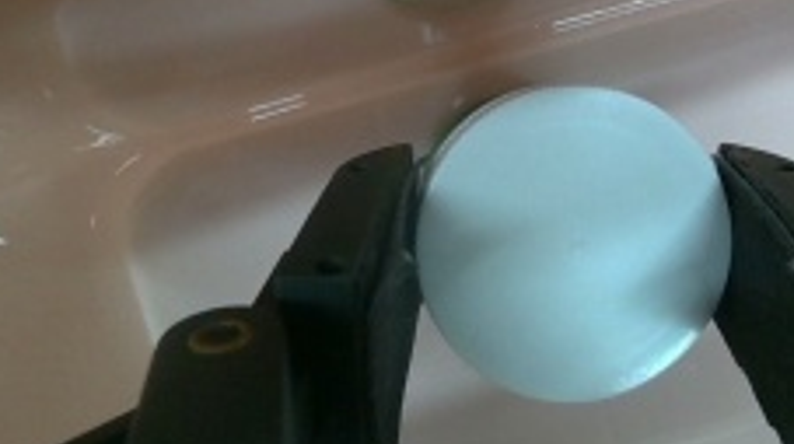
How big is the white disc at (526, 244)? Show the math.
True size ≈ 3.7 cm
Edge pixels: (417, 244), (729, 244)
Size in the image = 729 - 417 = 312 px
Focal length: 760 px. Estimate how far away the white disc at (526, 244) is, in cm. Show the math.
Distance = focal length * true size / size in the image = 760 * 3.7 / 312 = 9.0 cm
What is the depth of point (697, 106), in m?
0.153
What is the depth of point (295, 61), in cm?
14.4
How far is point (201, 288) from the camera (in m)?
0.147
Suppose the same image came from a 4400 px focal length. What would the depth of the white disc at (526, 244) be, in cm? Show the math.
Distance = focal length * true size / size in the image = 4400 * 3.7 / 312 = 52.2 cm
